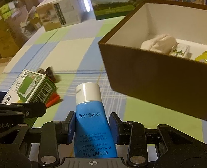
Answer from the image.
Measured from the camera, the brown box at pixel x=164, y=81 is 8.8 inches away.
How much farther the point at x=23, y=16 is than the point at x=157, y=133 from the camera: 43.8 inches.
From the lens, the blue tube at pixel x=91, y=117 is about 5.2 inches away.
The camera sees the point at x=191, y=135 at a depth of 8.6 inches.
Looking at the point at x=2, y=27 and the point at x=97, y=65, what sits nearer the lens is the point at x=97, y=65.
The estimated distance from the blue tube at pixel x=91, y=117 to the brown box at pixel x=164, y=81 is 5.6 inches.
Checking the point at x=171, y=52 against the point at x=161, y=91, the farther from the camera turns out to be the point at x=171, y=52.
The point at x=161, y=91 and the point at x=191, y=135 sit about 3.8 inches from each other.
